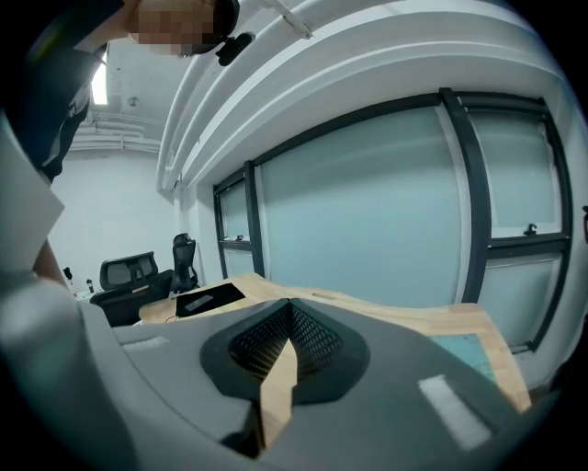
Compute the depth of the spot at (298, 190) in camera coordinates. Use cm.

108.8 cm

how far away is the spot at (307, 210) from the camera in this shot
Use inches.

41.5 in

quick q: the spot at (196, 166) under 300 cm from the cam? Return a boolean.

true

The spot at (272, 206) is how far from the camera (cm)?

128.1 cm

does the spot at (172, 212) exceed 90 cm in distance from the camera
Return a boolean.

true

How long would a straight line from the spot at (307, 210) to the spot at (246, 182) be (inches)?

28.5 in

